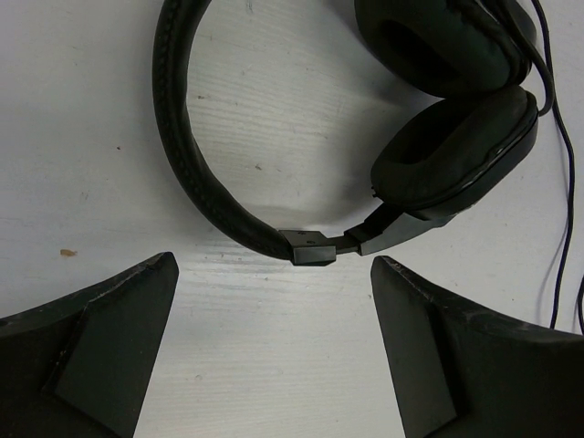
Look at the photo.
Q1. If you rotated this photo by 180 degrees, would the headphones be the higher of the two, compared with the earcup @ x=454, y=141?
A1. No.

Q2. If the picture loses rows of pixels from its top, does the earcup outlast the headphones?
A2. Yes.

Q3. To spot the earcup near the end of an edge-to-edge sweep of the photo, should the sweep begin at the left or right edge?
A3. Left.

